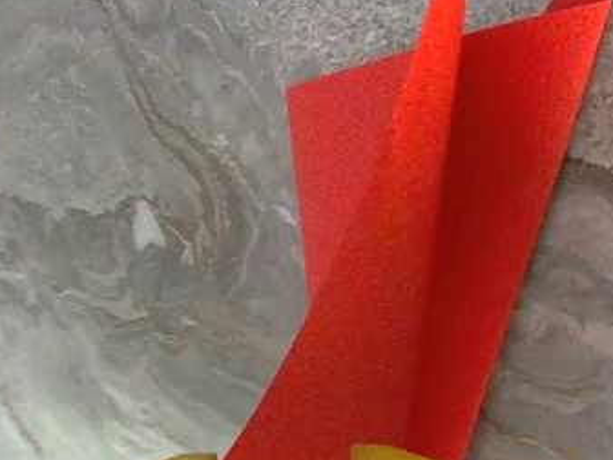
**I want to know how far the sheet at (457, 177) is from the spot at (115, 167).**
Approximately 157 mm.

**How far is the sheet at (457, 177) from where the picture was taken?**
Approximately 137 mm.

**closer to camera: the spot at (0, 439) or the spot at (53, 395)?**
The spot at (53, 395).

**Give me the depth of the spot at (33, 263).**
Approximately 337 mm.

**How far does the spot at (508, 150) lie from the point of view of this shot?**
Approximately 130 mm.

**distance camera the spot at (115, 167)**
Approximately 258 mm.

